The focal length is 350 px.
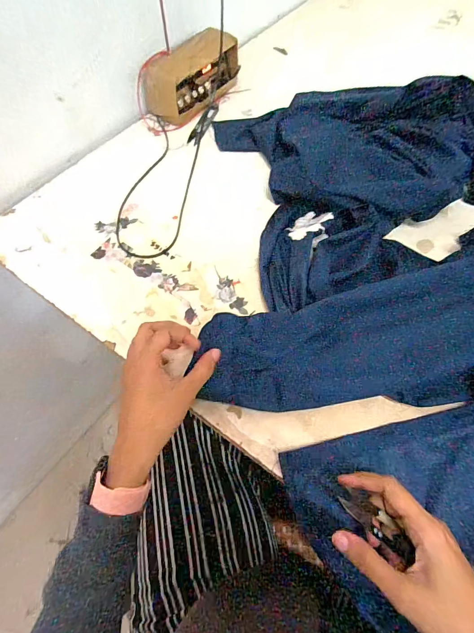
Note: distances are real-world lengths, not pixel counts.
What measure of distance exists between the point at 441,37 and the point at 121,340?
97.1 centimetres

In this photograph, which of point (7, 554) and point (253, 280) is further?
point (7, 554)

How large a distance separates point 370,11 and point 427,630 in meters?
1.156

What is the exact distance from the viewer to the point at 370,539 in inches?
11.78

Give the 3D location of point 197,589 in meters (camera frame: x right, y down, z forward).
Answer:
(-0.048, 0.335, 0.425)

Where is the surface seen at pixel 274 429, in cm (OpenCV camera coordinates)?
(4.1, 12.3, 37.6)

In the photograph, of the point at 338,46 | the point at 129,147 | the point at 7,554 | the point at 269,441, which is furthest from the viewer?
the point at 7,554

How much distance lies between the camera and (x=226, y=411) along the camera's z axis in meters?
0.387

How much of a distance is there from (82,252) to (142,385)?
258 millimetres

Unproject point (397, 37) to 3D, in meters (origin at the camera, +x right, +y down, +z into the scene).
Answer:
(0.372, -0.643, 0.800)

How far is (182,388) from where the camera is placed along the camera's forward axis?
0.345 m

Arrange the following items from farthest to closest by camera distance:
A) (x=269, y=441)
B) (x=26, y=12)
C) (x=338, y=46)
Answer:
1. (x=338, y=46)
2. (x=26, y=12)
3. (x=269, y=441)

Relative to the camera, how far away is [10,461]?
3.272 feet

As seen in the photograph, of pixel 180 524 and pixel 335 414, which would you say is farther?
pixel 180 524

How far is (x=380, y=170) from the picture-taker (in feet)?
1.609

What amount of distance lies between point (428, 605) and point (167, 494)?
342 millimetres

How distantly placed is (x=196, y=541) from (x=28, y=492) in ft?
2.955

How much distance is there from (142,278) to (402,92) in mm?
492

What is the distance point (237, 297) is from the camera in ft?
1.503

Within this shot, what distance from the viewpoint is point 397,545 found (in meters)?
0.304

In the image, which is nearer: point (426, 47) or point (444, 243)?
point (444, 243)

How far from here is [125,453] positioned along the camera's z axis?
311 mm

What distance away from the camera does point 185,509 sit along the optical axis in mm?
477
